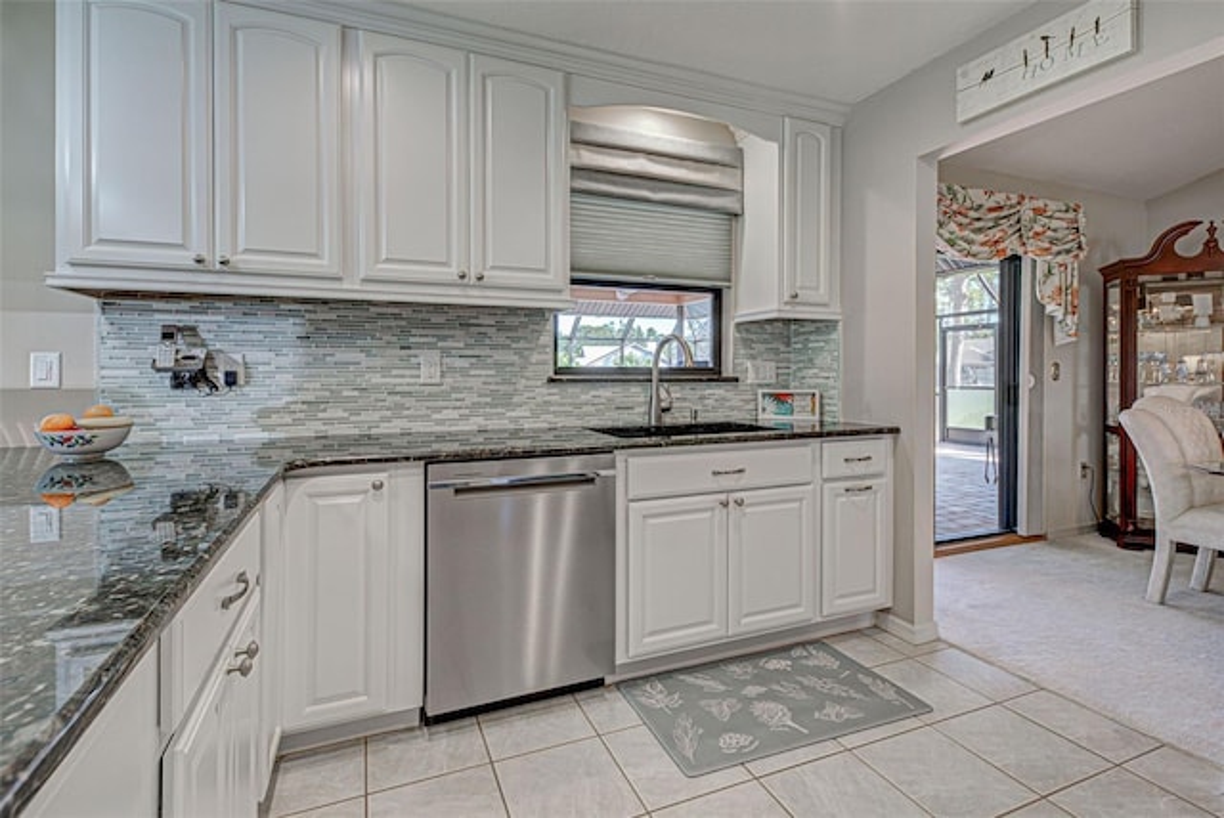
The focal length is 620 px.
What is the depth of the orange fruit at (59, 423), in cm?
167.6
